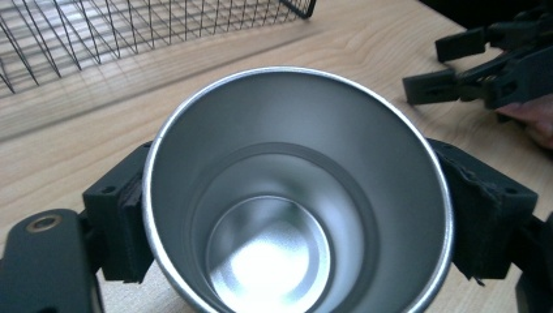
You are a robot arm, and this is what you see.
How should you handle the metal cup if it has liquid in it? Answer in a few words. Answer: Keep it upright, move slowly
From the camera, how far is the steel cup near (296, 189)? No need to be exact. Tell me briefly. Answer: It's roughly 116 mm from the lens.
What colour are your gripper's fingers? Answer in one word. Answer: Black
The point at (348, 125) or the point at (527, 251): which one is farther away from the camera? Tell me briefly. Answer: The point at (348, 125) is more distant.
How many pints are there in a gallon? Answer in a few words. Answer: Eight pints
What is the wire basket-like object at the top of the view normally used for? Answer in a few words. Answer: Holding or storing items
